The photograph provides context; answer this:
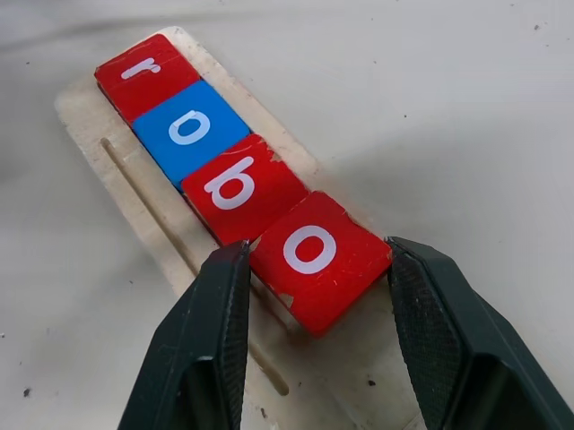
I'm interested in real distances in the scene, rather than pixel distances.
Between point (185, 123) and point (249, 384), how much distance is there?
0.291 feet

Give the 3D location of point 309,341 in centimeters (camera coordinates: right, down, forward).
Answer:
(0.8, 3.6, 10.0)

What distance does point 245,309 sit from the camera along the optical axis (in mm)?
94

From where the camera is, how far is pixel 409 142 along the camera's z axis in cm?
12.9

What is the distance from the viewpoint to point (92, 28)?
0.164 m

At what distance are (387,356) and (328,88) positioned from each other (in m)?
0.101

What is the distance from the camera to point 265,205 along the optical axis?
0.359ft

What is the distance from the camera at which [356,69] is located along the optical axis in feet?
0.472

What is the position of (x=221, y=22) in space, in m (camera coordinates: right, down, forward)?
(-0.028, -0.088, 0.160)

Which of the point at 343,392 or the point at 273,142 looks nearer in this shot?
the point at 343,392

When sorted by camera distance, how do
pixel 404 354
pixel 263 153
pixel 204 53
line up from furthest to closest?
pixel 204 53 > pixel 263 153 > pixel 404 354

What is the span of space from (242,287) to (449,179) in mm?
81

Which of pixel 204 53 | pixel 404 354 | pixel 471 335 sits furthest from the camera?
pixel 204 53

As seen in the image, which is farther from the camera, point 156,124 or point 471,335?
point 156,124

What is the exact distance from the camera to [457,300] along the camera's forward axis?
2.72 inches

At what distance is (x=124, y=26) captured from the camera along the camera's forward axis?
6.44 inches

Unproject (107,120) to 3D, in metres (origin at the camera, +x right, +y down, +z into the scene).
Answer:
(-0.068, -0.037, 0.137)

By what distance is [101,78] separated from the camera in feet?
0.451

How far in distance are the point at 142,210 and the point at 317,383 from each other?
79mm

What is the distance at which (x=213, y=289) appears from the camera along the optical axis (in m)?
0.076

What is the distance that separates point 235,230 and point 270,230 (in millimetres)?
11

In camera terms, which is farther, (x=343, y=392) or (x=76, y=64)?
(x=76, y=64)
